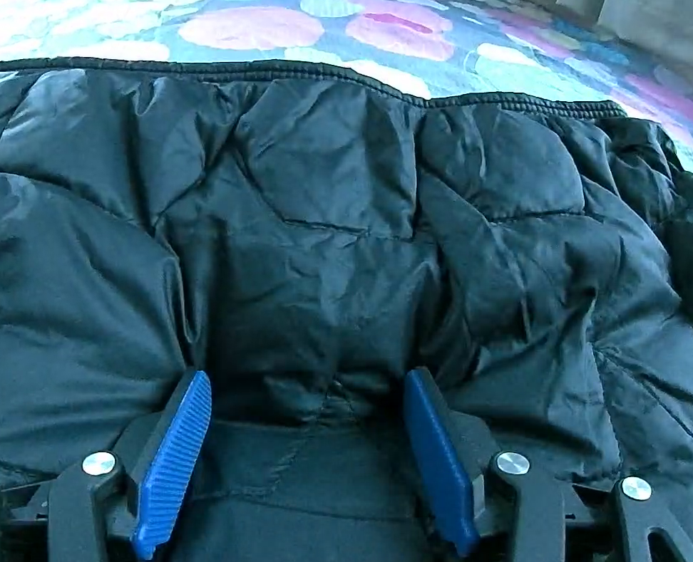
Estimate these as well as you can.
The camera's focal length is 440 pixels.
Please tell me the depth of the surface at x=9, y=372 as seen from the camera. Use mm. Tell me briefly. 93 millimeters, roughly.
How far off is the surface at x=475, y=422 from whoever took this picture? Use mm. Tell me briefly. Looks like 91 millimeters.
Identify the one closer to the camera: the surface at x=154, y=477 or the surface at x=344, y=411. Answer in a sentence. The closer one is the surface at x=154, y=477.
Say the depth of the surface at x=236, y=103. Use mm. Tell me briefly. Maybe 142 millimeters.
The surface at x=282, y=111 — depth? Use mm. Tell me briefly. 141 millimeters or so.
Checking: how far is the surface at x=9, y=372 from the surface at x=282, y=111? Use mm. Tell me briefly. roughly 119 millimeters
